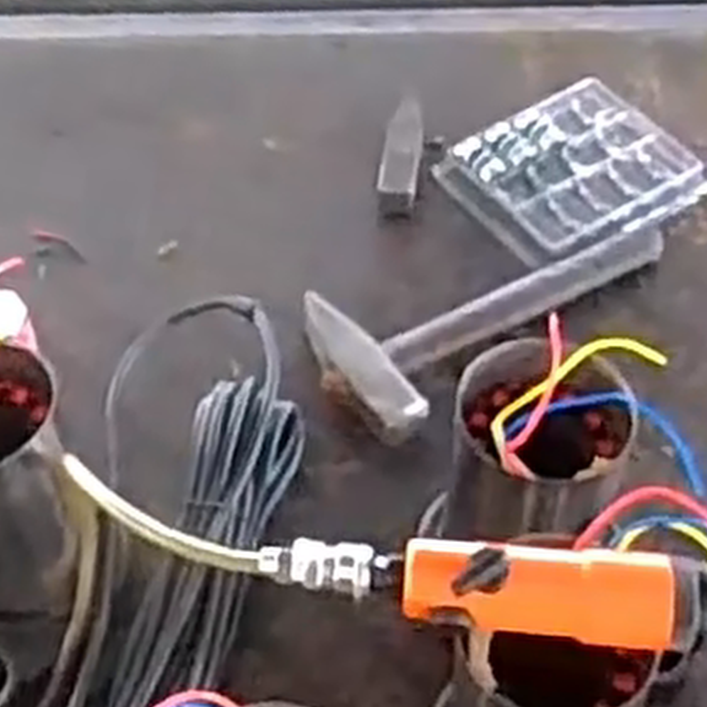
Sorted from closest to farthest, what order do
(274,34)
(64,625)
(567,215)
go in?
(64,625) → (567,215) → (274,34)

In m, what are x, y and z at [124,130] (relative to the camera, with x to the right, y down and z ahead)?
(-0.189, -0.183, 1.068)

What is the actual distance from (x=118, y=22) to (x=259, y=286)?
0.337 m

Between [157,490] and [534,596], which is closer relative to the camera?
[534,596]

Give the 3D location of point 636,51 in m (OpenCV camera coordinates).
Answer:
(0.248, -0.265, 1.145)

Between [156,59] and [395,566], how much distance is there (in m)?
0.629

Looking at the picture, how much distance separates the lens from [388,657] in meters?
0.802

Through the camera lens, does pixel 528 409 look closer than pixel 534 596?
No

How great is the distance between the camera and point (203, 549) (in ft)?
1.954

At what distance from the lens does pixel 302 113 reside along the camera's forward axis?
3.555 feet

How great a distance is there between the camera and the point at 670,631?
22.66 inches

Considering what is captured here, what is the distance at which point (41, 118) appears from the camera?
1.061m

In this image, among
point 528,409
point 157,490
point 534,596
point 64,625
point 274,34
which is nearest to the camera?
point 534,596

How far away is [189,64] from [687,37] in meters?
0.439

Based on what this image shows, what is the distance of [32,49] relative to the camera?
107.6 centimetres

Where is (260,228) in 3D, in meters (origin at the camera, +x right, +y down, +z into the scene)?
(-0.073, -0.098, 1.031)

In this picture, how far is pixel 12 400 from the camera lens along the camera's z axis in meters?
0.740

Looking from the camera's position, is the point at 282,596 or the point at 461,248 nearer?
the point at 282,596

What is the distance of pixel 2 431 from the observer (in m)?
0.724

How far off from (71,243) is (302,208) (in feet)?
0.600

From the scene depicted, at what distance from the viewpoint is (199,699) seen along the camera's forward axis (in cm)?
58.6

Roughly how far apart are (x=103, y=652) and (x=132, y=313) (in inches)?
12.19

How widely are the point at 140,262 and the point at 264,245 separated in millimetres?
96
